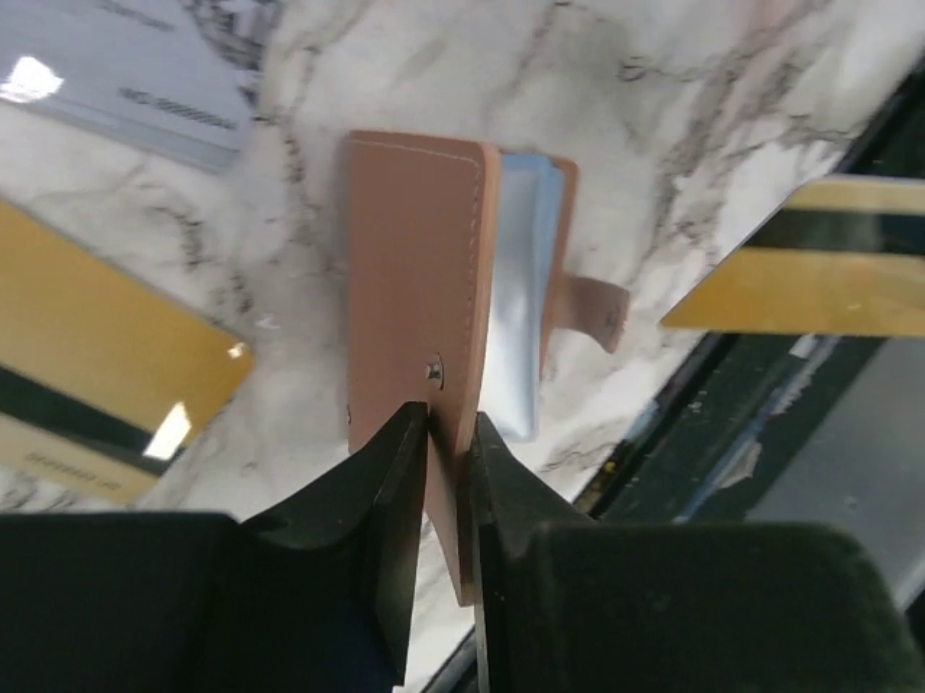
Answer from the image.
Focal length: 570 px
Query: How far does the arm still need to advance before the fingertips are even with the brown card holder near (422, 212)? [mm] Roughly is fine.
Result: 18
Query: Exercise: find the lateral displacement from the fingertips to the brown card holder. [mm] Roughly is fine. Positive means right.
Result: -3
